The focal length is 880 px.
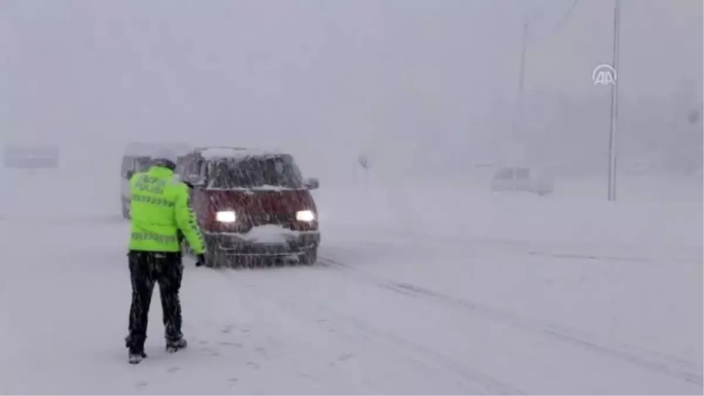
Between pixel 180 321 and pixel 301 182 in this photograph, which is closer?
pixel 180 321

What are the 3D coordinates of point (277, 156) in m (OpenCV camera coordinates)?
(-1.26, -0.71, 14.94)

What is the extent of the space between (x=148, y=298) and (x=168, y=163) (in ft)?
3.85

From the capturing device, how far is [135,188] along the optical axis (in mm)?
7539

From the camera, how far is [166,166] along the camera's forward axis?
7621 mm

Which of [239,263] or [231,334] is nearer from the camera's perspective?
[231,334]

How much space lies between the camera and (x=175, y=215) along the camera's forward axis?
7.51m

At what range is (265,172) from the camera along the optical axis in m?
14.7

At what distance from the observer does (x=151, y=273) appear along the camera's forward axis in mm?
7496

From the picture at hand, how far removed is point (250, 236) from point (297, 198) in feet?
3.30

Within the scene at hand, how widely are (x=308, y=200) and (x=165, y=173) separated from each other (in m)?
6.49

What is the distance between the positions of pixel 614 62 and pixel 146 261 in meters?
25.4

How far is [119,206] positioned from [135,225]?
1254 inches

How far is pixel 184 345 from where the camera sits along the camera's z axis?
7.91m

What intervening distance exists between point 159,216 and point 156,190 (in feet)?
0.74

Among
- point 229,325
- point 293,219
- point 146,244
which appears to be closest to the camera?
point 146,244

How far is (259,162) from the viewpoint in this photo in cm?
1482

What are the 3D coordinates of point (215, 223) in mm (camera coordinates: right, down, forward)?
(-2100, 396, 13477)

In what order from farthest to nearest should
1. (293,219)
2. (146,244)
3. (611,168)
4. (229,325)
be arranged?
(611,168), (293,219), (229,325), (146,244)

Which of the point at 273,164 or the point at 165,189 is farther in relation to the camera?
the point at 273,164

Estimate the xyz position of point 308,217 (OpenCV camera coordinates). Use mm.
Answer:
(-677, 313, 13812)

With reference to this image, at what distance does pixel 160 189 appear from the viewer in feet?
24.5

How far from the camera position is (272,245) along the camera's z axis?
13484 millimetres
